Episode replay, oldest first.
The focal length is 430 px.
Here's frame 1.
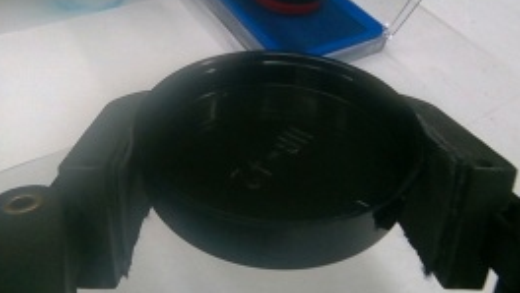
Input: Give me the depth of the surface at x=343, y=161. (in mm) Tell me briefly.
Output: Depth: 106 mm.
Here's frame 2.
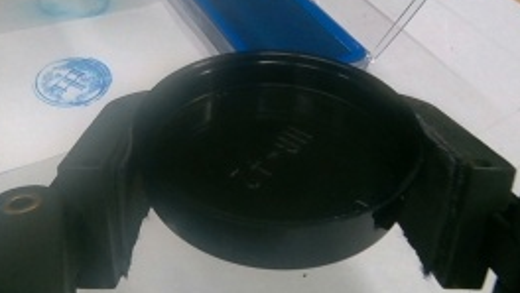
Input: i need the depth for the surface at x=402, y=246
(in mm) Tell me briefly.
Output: Estimated at 215 mm.
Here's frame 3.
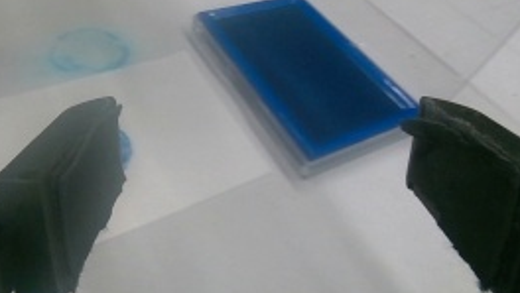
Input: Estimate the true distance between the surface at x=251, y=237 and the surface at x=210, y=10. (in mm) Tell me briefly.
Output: It comes to 160 mm.
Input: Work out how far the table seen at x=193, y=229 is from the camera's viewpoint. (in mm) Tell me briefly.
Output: About 198 mm from the camera.
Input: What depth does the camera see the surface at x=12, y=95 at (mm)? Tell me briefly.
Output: Roughly 229 mm from the viewpoint.
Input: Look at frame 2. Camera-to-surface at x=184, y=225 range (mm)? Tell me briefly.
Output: About 80 mm.
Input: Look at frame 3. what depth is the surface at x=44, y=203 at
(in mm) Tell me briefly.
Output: It's about 65 mm away.
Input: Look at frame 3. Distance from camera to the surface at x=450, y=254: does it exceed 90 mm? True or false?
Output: true
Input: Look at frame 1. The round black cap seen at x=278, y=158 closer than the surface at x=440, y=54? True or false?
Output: true
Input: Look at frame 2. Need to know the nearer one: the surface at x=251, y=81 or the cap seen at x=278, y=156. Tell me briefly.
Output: The cap seen at x=278, y=156 is the nearer one.
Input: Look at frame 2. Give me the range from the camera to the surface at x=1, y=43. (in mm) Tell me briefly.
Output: 245 mm or so.
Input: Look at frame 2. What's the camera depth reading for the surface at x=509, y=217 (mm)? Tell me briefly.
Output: Looks like 77 mm.
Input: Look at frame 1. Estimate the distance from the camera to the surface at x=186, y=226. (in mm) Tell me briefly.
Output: Its depth is about 80 mm.
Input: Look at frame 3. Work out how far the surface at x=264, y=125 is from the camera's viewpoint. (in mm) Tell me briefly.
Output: Looks like 243 mm.
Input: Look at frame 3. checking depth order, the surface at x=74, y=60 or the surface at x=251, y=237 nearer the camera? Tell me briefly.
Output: Pretty sure it's the surface at x=251, y=237.
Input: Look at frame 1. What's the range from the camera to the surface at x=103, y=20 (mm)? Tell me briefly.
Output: I'd estimate 273 mm.
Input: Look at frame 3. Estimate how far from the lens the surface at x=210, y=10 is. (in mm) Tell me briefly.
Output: Maybe 283 mm.
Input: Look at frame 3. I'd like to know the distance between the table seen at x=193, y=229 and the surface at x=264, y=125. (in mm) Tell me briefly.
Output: About 75 mm, straight-line.
